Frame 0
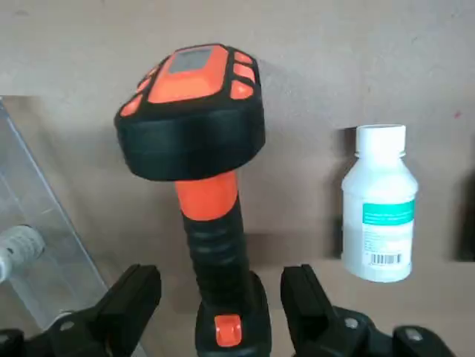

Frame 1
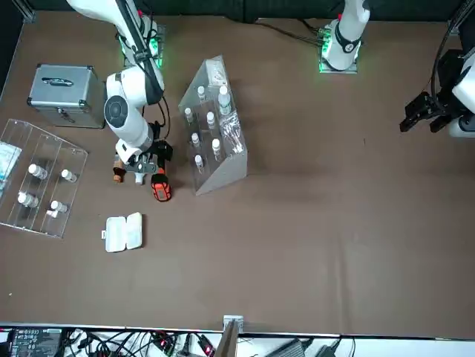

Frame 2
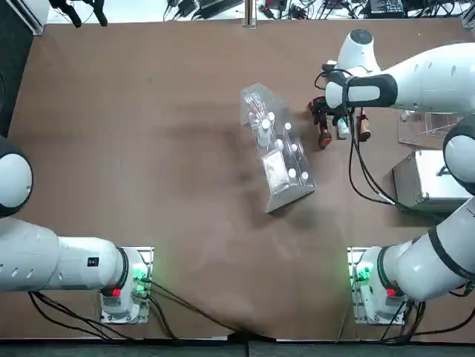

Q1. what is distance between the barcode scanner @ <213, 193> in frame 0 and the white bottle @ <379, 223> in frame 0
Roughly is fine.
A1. 11 centimetres

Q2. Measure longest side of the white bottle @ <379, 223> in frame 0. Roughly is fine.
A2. 10 centimetres

